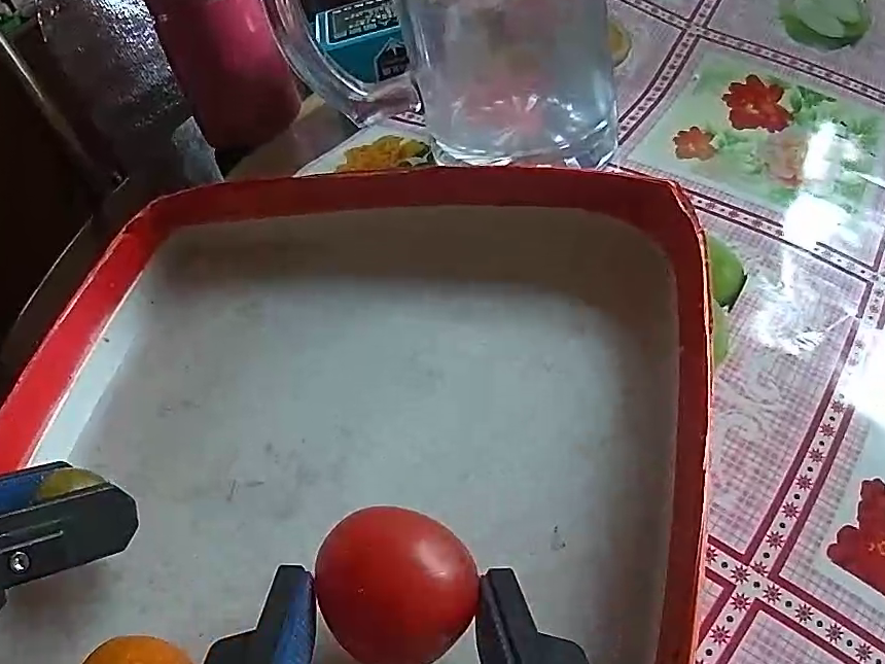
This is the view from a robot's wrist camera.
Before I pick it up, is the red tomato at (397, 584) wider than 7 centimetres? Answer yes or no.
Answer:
no
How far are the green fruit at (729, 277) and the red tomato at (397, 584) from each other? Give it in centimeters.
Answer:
approx. 14.9 centimetres
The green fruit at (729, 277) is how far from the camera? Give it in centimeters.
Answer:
approx. 18.0 centimetres
